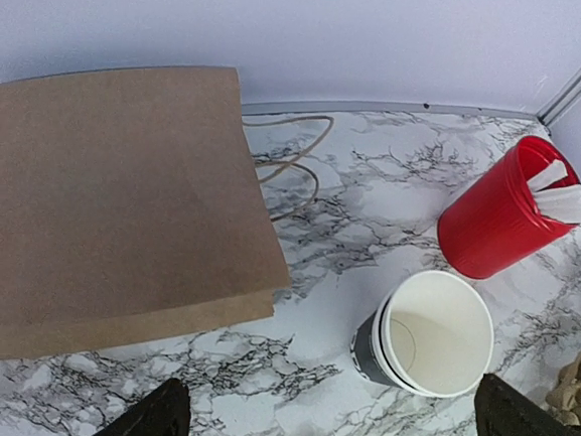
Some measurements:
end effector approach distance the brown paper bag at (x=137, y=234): 11.9 cm
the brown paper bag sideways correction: 12.9 cm to the left
